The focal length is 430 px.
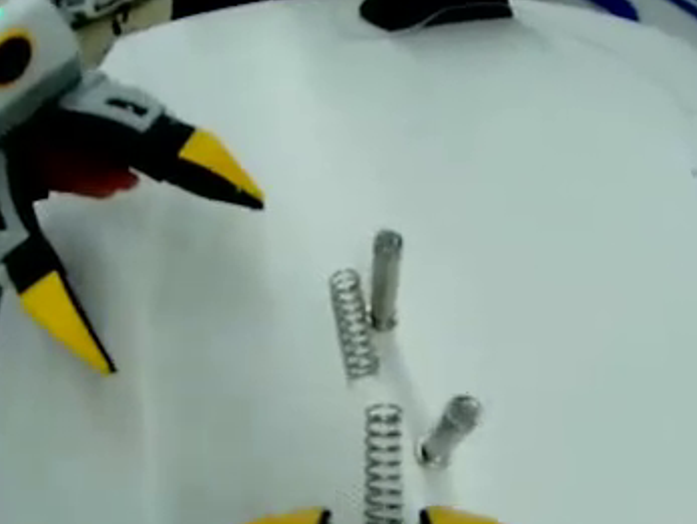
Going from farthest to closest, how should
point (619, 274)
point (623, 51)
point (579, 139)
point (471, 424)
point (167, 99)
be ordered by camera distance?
point (623, 51) → point (167, 99) → point (579, 139) → point (619, 274) → point (471, 424)

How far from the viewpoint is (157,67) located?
16.25 inches

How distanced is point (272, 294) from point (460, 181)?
144 millimetres

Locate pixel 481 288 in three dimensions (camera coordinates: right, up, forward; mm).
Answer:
(70, -13, 217)

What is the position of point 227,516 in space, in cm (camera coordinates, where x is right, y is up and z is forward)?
(-5.2, -10.4, 14.7)

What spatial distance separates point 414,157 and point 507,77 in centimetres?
18.6

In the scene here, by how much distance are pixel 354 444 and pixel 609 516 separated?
0.125 meters

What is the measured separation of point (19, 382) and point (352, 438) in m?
0.196

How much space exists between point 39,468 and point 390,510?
178 millimetres

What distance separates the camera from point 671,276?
0.223m

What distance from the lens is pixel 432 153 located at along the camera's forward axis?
29.0 centimetres

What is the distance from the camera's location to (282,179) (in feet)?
0.895

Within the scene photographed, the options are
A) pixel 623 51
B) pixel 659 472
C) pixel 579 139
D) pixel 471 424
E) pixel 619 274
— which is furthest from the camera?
pixel 623 51

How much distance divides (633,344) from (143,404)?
0.853ft

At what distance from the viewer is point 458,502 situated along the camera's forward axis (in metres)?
0.150

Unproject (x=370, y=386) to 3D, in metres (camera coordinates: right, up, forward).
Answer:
(0.010, -0.056, 0.184)

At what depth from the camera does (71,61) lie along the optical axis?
15.9cm

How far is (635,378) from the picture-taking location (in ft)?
0.591

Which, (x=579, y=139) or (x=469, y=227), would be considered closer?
(x=469, y=227)

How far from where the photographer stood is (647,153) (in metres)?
0.311

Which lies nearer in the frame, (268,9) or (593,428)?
(593,428)

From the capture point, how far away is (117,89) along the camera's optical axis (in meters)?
0.185

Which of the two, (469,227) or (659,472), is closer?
(659,472)
